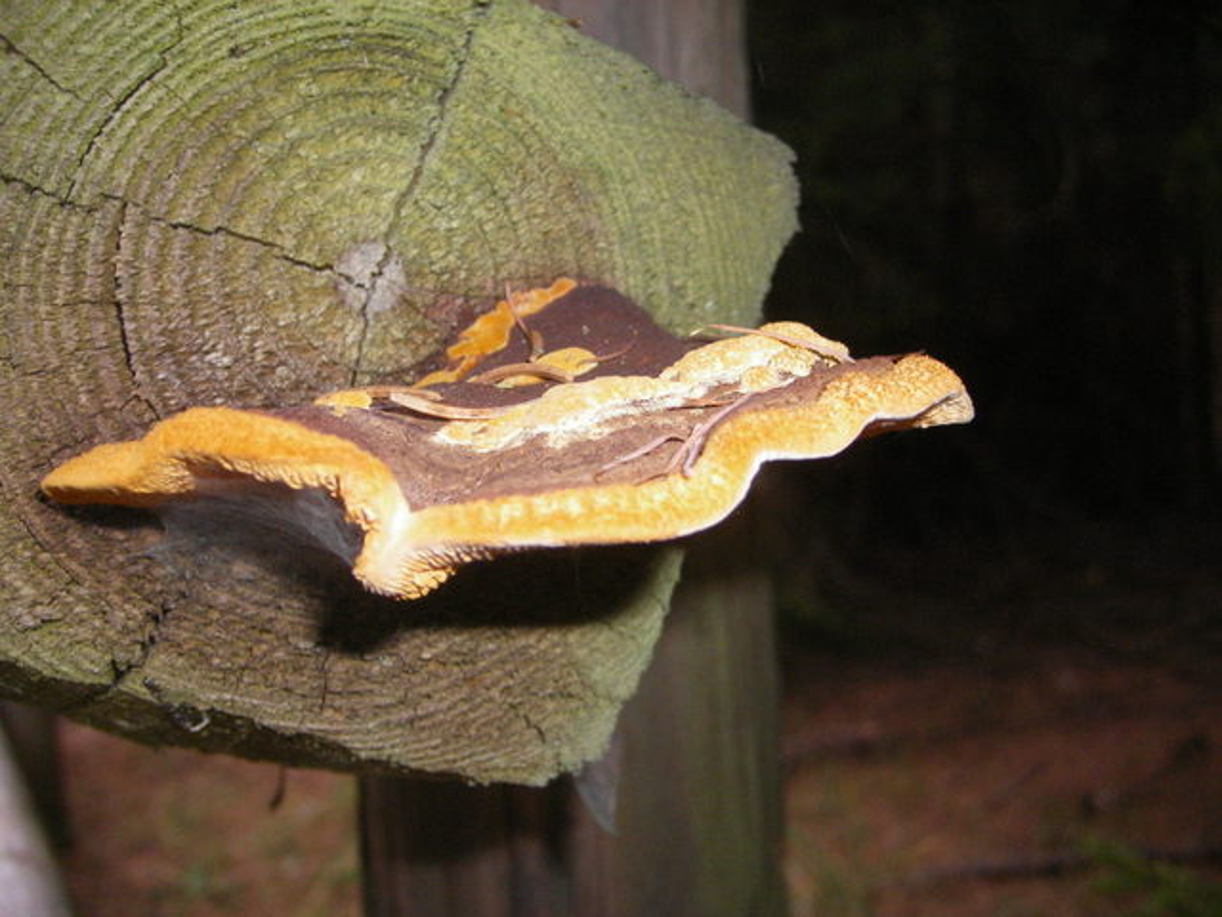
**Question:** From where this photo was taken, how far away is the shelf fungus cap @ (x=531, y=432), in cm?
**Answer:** ~18 centimetres

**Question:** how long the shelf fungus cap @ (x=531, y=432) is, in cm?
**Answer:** ~11 centimetres

